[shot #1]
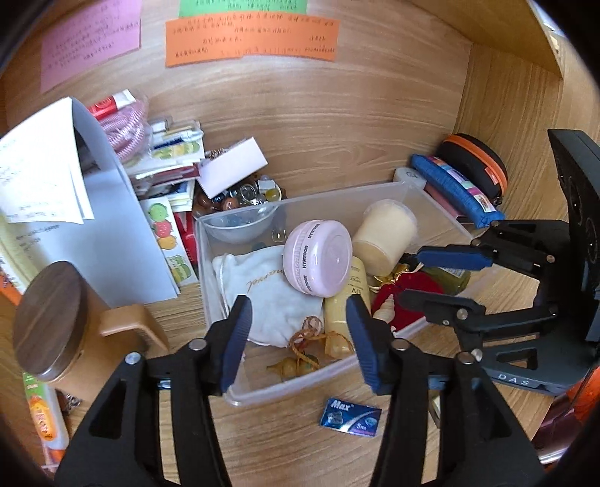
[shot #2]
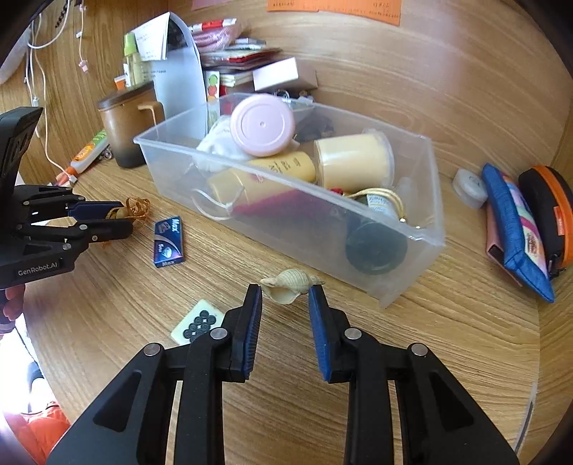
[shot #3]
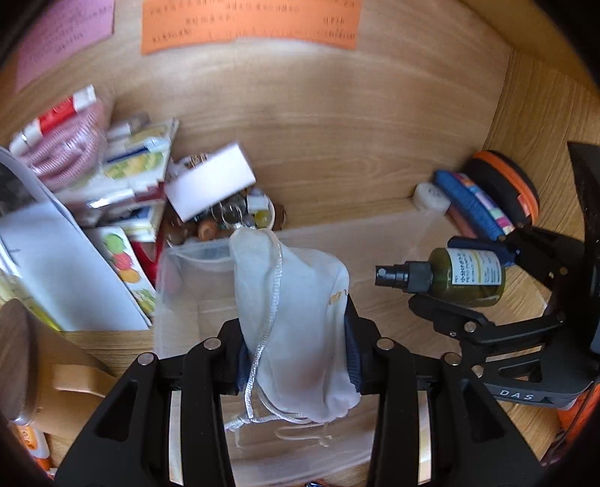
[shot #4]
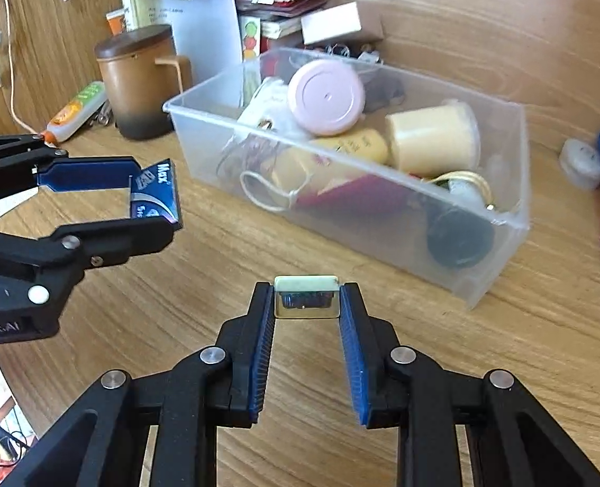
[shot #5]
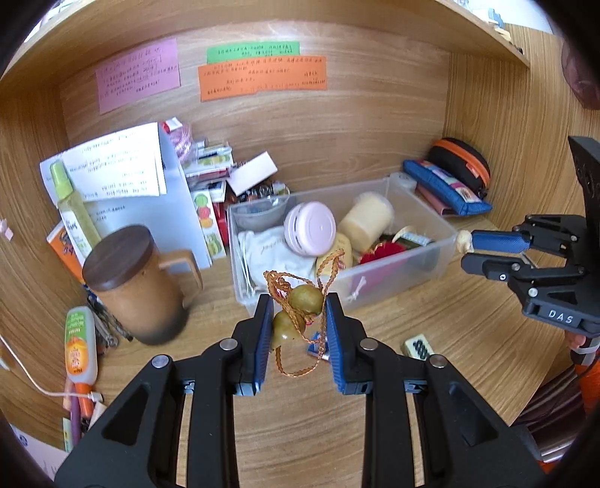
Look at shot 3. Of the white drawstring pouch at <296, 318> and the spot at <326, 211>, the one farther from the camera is the spot at <326, 211>.
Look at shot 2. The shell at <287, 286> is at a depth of 4.9 in.
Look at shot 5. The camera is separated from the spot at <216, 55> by 9.6 in.
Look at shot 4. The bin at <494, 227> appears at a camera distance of 5.4 in.
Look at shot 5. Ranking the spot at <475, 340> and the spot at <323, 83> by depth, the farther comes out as the spot at <323, 83>.
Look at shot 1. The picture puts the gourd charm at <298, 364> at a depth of 6.4 in.
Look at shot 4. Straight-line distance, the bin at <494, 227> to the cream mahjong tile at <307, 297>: 3.8 in.
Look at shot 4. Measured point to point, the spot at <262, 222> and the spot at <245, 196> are 1.1 in apart.
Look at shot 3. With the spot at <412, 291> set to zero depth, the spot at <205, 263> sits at 1.7 in.
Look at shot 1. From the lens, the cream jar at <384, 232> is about 8.6 in away.
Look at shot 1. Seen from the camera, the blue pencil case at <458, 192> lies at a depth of 12.2 in.
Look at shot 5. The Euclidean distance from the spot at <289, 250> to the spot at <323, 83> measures 11.3 in.
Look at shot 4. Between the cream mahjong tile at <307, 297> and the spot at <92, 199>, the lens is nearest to the cream mahjong tile at <307, 297>.
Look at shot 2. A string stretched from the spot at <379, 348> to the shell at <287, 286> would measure 2.7 in.
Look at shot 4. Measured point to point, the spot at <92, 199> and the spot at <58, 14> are 11.3 in apart.
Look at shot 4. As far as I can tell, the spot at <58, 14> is 10.3 in from the camera.
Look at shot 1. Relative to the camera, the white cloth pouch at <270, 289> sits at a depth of 7.1 in.
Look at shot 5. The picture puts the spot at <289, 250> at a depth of 10.7 in.
